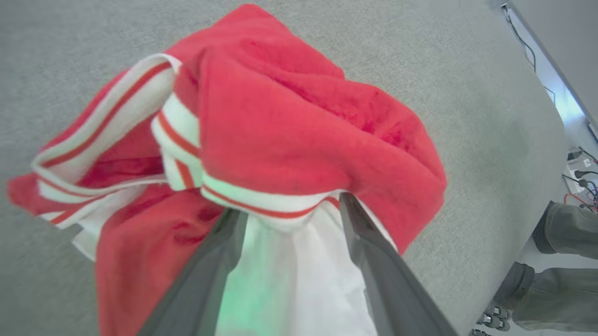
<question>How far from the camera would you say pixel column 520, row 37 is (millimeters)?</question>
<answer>375 mm</answer>
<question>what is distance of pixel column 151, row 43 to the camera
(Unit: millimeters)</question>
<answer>178 mm</answer>
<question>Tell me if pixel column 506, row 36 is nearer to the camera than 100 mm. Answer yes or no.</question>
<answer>no</answer>
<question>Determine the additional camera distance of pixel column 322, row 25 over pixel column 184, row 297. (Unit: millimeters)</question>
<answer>173 mm</answer>
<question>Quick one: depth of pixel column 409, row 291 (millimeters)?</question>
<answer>60 mm</answer>
